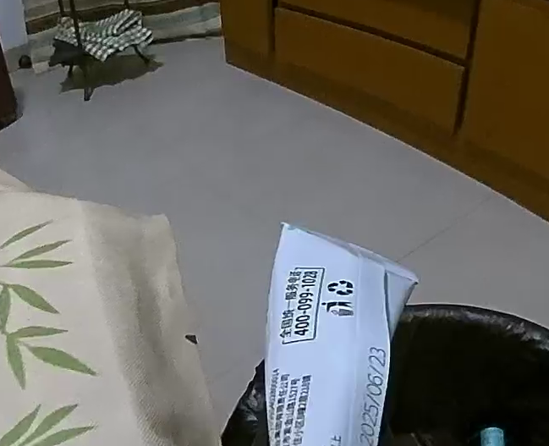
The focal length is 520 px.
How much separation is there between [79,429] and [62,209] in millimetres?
123

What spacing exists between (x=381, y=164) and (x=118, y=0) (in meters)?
1.29

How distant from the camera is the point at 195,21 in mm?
2071

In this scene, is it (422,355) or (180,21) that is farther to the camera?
(180,21)

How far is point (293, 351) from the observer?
0.11 meters

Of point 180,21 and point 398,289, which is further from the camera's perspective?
point 180,21

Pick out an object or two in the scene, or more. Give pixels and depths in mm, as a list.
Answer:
- wooden cabinet (441, 43): 1113 mm
- black-lined trash bin (526, 339): 283 mm

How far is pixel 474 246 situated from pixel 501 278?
0.10 meters

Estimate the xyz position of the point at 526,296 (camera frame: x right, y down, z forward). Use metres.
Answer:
(0.496, 0.136, 0.932)

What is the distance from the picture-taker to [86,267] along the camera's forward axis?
0.657 ft

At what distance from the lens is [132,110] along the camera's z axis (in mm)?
1673

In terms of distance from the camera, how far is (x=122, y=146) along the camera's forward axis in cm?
148.6

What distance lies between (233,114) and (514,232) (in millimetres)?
897

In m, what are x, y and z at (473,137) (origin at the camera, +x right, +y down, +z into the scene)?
(0.469, -0.214, 1.171)

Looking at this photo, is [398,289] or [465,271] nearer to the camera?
[398,289]

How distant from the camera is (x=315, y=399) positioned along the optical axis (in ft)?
0.31

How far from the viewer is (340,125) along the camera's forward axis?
1475mm

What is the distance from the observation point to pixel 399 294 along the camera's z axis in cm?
13.1
